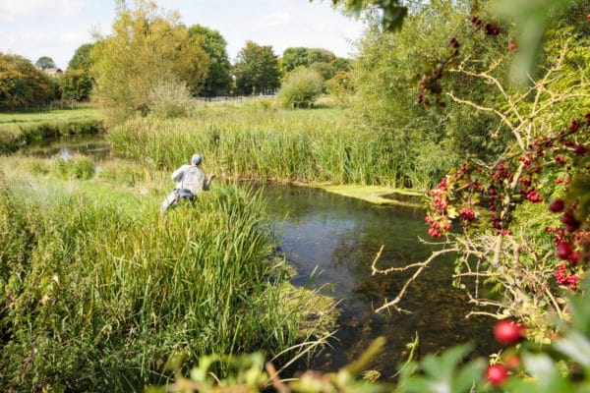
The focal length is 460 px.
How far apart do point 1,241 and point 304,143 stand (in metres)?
11.2

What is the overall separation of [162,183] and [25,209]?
4.37 m

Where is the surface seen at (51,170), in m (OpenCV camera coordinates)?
(-6.94, -0.74, 13.14)

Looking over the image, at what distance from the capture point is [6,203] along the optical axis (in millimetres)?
5211

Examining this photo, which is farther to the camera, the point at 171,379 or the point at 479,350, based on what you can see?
the point at 479,350

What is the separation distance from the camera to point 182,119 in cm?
2091

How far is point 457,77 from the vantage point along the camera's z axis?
1085 cm

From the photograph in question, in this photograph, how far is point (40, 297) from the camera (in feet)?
13.9

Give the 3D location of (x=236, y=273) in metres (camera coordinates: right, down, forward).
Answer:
(-0.68, 0.90, 5.37)

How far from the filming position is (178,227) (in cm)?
576

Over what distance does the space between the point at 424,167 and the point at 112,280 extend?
954 centimetres

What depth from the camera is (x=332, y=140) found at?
14.6m

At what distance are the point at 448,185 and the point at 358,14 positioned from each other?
72.1 inches

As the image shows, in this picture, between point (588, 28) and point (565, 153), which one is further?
point (588, 28)

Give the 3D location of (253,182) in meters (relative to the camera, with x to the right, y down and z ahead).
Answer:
(-1.37, -0.47, 15.06)

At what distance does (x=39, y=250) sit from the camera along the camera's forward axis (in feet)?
13.8

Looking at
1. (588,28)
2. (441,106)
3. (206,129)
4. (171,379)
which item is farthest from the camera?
(206,129)

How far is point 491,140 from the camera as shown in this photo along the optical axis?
1052 cm

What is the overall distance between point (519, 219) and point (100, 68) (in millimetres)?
28304

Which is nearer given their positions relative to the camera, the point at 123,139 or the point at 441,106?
the point at 441,106

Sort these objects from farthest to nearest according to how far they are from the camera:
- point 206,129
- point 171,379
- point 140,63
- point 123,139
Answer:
1. point 140,63
2. point 123,139
3. point 206,129
4. point 171,379

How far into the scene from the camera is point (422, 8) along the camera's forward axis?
11.1m

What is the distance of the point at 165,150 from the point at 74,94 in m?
36.9
